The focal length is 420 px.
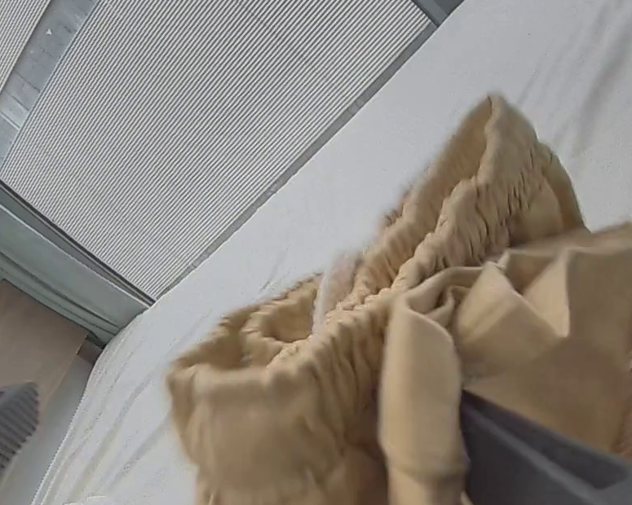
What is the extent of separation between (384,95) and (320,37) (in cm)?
29.5

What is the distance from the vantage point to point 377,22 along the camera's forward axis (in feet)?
3.45

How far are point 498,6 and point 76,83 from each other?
116.7 centimetres

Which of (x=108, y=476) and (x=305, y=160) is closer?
(x=108, y=476)

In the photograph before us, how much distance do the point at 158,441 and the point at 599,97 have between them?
2.656ft

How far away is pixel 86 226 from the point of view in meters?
1.35

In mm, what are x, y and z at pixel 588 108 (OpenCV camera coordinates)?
(301, -140, 413)

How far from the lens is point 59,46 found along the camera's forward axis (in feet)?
3.36

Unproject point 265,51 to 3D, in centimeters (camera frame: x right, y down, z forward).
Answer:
(-12.6, -55.0, 107.8)

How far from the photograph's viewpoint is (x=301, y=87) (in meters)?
1.13

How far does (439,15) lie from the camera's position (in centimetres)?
97.4

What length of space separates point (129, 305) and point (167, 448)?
0.86 meters

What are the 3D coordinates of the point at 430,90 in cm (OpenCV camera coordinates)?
(22.3, -29.3, 75.4)

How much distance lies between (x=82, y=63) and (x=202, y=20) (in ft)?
1.33

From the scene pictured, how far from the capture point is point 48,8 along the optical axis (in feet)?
3.15

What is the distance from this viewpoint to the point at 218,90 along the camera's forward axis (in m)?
1.12

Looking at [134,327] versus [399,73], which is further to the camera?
[134,327]

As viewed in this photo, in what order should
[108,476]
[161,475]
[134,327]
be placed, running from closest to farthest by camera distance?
[161,475] → [108,476] → [134,327]

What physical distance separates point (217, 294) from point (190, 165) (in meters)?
0.48

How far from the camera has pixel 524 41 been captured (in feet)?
1.91

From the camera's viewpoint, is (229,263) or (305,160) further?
(305,160)

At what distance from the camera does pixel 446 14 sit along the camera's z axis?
0.94m

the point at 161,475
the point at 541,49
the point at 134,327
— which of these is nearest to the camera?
the point at 541,49
